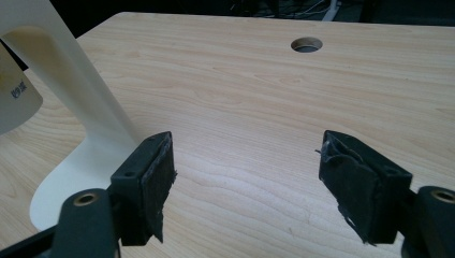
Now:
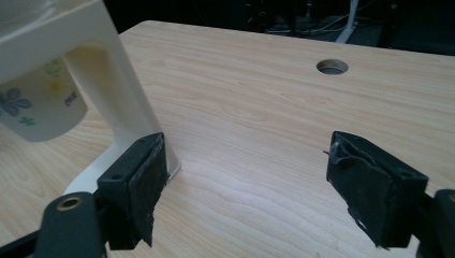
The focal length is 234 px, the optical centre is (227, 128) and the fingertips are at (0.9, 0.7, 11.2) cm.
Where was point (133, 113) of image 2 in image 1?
[94, 103]
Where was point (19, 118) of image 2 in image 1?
out of view
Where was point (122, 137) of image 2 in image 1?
[95, 131]
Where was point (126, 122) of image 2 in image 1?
[92, 115]
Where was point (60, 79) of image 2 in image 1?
[3, 70]
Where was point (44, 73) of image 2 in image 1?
out of view
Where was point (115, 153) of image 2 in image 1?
[87, 148]
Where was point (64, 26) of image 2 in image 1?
out of view
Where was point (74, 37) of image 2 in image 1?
[4, 20]
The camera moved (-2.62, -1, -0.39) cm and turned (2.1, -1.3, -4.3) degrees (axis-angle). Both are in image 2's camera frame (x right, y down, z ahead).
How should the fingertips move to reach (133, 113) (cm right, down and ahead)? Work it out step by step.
Match in image 1: (94, 103)
Lens distortion: small
Without the rotation = (94, 103) rotated by (-2.1, 1.3, 4.3) degrees = (103, 102)
Shift in x = 103 - 133 = -30 px
Pixels from centre = 103 - 227 = -124 px
Depth = (focal length * move right - pixels from centre * move ahead) / shift = (234 * (-2.62) - (-124) * (-0.39)) / (-30) = (-613.08 - 48.36) / (-30) = -661.44 / (-30) = 22.0 cm
Right of the camera = (x - centre x) * depth / focal length = (133 - 227) * 22.0 / 234 = -8.8 cm
Down from the camera = (y - centre y) * depth / focal length = (113 - 128) * 22.0 / 234 = -1.4 cm
Offset = (right, down, depth) - fingertips = (-8.8, -1.4, 22.0) - (0.9, 0.7, 11.2) = (-9.7, -2.1, 10.8) cm
Would the fingertips close on that exact spot? no
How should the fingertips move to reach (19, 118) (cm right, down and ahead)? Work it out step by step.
Match in image 1: out of view, so can't triangulate
Depth: about 15.8 cm
Right of the camera = (x - centre x) * depth / focal length = (19 - 227) * 15.8 / 234 = -14.0 cm
Down from the camera = (y - centre y) * depth / focal length = (118 - 128) * 15.8 / 234 = -0.7 cm
Offset = (right, down, depth) - fingertips = (-14.0, -0.7, 15.8) - (0.9, 0.7, 11.2) = (-14.9, -1.4, 4.6) cm
Would the fingertips close on that exact spot? no
